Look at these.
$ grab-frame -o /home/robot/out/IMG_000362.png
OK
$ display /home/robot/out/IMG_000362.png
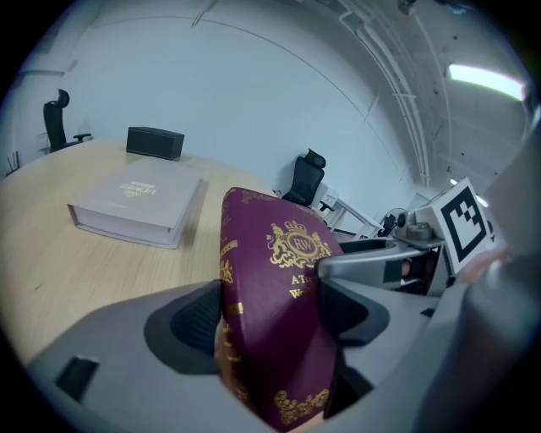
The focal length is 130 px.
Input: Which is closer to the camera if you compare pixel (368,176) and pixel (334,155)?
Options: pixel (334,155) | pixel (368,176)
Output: pixel (334,155)
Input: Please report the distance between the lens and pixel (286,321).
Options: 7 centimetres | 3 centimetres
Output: 7 centimetres
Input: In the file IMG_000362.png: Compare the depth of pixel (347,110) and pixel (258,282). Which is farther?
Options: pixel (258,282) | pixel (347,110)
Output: pixel (347,110)
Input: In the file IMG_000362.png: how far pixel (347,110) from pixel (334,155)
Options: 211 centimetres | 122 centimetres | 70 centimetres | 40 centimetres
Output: 70 centimetres
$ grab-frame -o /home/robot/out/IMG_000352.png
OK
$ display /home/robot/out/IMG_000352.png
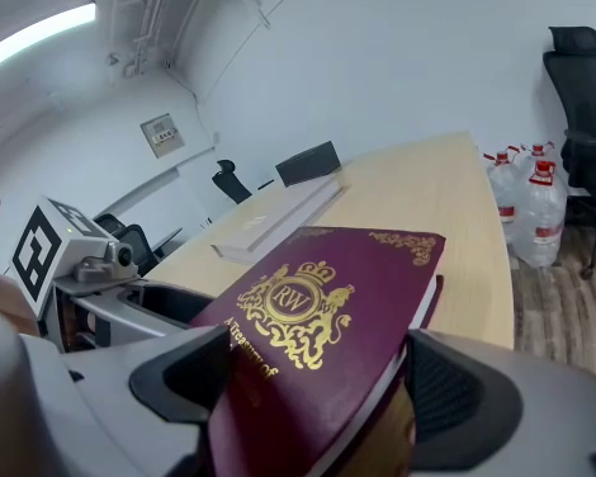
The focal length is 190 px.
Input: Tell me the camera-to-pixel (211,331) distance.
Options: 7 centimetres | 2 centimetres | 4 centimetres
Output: 7 centimetres
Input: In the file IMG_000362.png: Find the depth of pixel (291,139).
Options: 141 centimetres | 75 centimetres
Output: 141 centimetres
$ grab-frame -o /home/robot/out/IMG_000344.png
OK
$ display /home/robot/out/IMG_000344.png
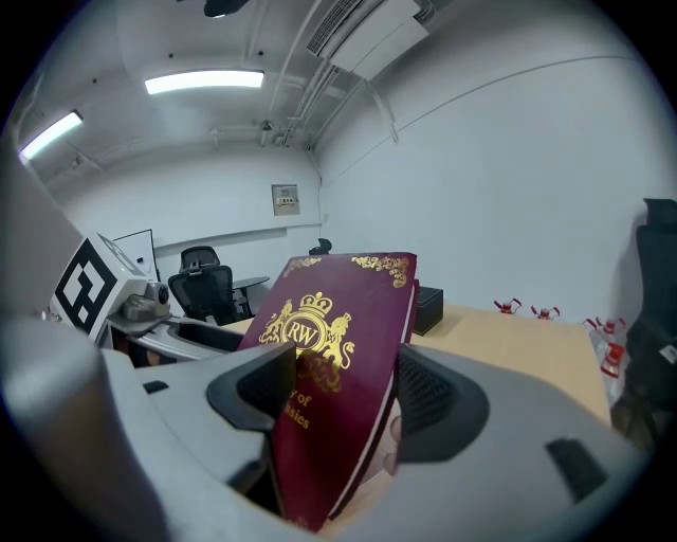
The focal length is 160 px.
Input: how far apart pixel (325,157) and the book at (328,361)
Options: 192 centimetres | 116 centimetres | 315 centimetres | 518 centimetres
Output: 315 centimetres
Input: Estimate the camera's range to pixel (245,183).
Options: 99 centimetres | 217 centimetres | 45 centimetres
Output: 217 centimetres
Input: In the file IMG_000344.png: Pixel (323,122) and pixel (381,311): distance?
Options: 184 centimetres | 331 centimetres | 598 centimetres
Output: 331 centimetres
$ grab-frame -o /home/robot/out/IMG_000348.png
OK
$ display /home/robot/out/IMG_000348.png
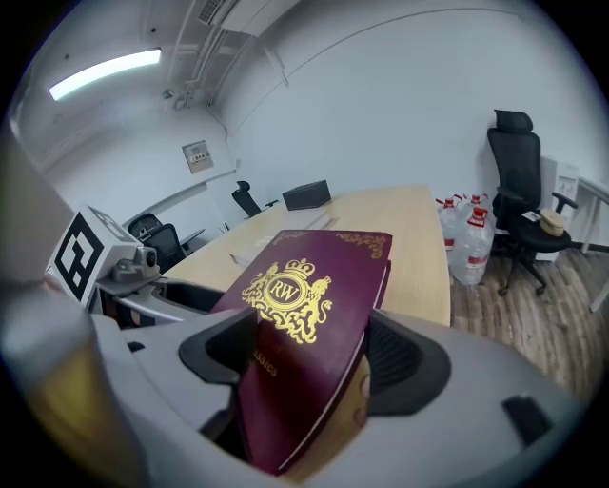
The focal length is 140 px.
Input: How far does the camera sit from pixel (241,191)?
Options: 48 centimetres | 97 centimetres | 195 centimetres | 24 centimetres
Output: 195 centimetres
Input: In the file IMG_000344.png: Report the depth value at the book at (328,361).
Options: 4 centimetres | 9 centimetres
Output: 9 centimetres
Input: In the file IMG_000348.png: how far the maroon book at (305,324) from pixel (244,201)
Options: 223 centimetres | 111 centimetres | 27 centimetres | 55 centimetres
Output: 223 centimetres
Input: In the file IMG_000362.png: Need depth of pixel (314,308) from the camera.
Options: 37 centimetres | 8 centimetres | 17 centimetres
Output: 8 centimetres
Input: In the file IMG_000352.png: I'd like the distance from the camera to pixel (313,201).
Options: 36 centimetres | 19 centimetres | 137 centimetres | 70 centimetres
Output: 36 centimetres
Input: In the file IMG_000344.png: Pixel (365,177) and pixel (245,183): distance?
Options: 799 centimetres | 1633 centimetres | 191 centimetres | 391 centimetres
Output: 191 centimetres
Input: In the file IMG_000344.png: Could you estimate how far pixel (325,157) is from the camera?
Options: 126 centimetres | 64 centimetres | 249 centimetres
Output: 249 centimetres
